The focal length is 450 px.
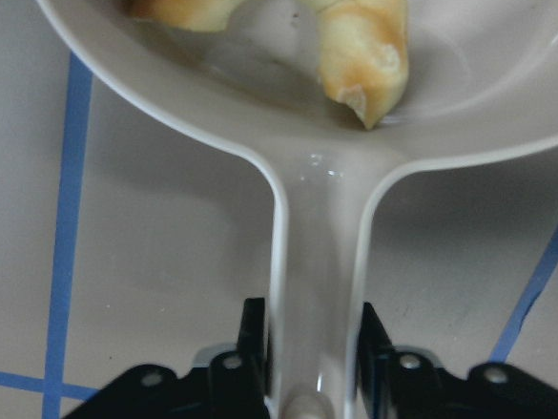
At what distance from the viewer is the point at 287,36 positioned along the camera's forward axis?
18.6cm

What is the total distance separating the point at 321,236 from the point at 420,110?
81mm

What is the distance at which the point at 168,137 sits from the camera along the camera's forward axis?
0.654 feet

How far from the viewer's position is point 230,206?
212 mm

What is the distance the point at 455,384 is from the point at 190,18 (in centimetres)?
15.4

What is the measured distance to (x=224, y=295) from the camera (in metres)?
0.228

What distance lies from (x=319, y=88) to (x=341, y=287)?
0.294ft

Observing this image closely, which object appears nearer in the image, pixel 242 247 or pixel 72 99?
pixel 72 99

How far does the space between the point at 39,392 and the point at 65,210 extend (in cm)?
11.2

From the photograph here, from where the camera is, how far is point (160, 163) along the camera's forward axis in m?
0.204

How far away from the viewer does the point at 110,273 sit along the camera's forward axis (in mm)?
222

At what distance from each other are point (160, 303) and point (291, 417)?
10.6 centimetres

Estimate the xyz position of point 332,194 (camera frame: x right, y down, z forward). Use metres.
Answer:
(0.018, -0.005, 0.153)

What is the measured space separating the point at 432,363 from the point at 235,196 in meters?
0.124

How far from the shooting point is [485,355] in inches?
9.71

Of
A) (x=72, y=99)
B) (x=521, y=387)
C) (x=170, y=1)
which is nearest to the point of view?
(x=521, y=387)

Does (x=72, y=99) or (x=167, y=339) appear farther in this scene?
(x=167, y=339)

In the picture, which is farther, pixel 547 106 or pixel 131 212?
pixel 131 212

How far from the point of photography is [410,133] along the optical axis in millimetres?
179

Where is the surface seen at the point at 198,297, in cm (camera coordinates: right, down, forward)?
(-4.1, 4.5, 22.8)

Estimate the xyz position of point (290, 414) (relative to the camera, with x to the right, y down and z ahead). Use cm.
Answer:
(0.4, 6.8, 14.8)

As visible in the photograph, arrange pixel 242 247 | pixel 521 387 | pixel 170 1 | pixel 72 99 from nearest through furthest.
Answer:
1. pixel 521 387
2. pixel 170 1
3. pixel 72 99
4. pixel 242 247

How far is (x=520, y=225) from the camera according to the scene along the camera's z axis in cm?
22.0
